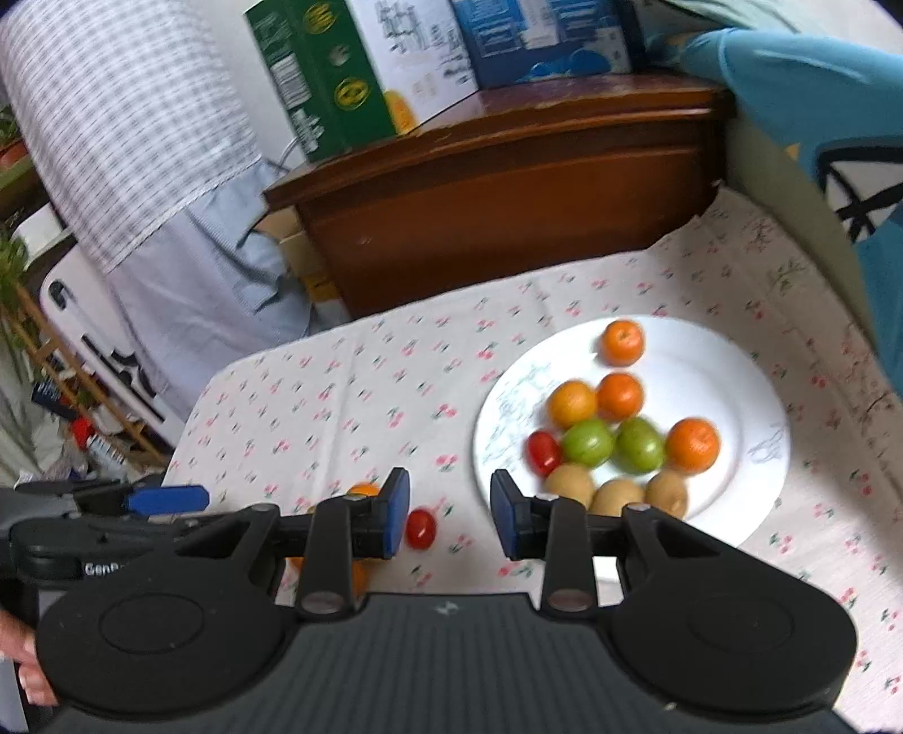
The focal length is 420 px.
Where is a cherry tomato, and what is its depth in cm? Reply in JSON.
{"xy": [543, 452], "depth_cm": 24.4}
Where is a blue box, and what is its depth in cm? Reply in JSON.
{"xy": [515, 42], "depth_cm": 44.3}
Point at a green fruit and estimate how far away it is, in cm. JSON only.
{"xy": [587, 444], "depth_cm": 22.9}
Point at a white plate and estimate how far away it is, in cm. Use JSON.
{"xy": [691, 370], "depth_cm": 26.5}
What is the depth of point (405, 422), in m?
0.33
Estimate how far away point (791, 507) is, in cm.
17.4
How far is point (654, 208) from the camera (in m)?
0.36
